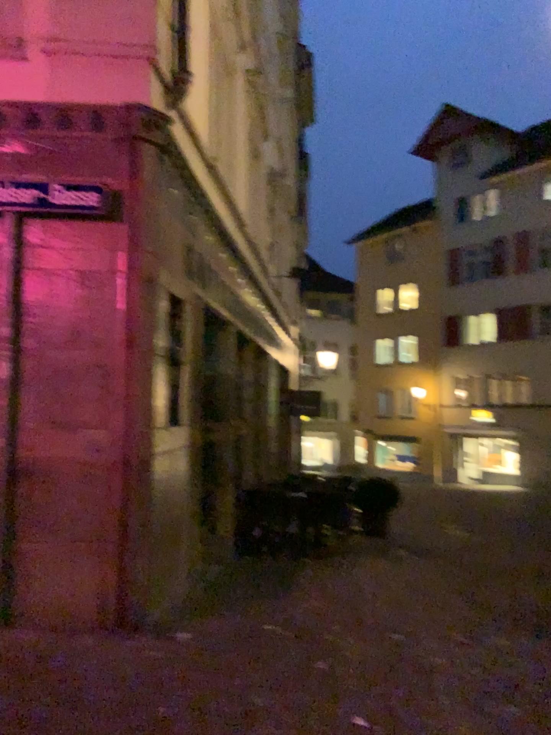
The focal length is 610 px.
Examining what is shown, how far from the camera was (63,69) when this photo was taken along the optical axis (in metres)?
4.18

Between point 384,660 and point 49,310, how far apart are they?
301 centimetres

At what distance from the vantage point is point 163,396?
410 cm

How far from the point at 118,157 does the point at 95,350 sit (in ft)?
4.30

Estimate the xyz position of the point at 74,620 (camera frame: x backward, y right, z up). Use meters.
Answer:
(-3.81, -1.25, -1.63)

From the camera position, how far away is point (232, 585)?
4590mm

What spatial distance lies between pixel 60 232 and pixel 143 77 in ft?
4.21

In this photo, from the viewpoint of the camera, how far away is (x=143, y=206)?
13.7 ft

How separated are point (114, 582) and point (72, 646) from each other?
0.50 m

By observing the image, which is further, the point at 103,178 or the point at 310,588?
the point at 310,588

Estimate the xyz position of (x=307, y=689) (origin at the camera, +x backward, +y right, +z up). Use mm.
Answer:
(-3012, 162, -1626)

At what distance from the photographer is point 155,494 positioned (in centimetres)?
402

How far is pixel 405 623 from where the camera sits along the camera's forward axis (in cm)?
405

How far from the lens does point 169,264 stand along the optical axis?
4.24 m

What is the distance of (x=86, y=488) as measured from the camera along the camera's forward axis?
3.95 meters

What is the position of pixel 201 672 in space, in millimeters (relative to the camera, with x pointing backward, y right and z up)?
(-3193, -384, -1633)

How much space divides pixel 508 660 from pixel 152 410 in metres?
2.66

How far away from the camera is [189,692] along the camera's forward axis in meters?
2.88

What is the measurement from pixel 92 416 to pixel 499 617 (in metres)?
3.05
